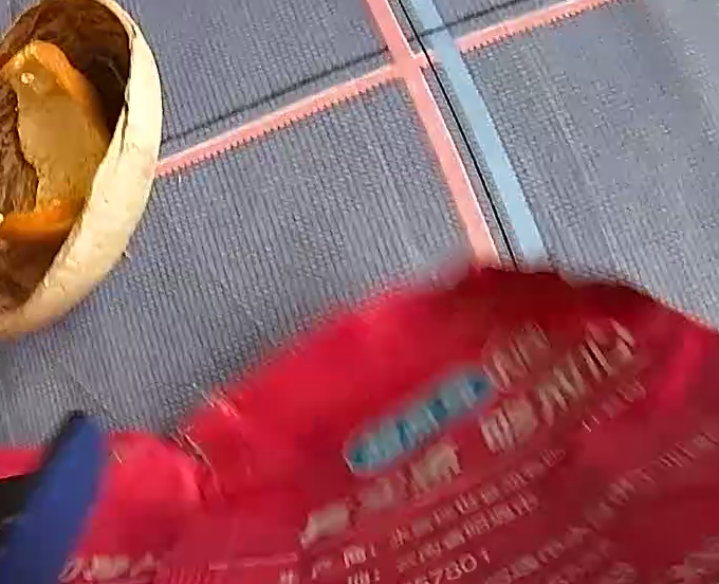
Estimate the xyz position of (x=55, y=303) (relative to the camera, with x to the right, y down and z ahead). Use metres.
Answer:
(-0.070, 0.003, 0.139)

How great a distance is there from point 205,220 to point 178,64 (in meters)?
0.05

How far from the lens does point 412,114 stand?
17.0cm

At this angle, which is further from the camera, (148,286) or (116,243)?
(148,286)

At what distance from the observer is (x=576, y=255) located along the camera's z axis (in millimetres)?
160

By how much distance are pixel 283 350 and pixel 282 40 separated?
8.8cm

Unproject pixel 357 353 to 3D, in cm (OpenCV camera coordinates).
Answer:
(0.0, 1.5, 16.0)

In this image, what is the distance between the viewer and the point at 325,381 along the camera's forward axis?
0.16 metres

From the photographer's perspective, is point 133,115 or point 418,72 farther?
point 418,72

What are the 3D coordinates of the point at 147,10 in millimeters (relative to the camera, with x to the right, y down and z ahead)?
(-66, -89, 186)

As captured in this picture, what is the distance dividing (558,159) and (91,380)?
141mm

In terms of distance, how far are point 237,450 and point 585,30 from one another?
0.481 ft

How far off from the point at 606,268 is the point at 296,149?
0.09 meters

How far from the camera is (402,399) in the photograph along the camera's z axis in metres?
0.15

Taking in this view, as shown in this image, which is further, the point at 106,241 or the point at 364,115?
the point at 364,115

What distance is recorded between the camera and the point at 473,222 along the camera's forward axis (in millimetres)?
165

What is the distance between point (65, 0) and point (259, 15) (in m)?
0.06

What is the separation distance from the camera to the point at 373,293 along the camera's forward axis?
16.6 cm

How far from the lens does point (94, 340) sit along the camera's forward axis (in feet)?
0.57

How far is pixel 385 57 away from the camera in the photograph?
173mm

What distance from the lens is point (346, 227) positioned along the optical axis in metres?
0.17
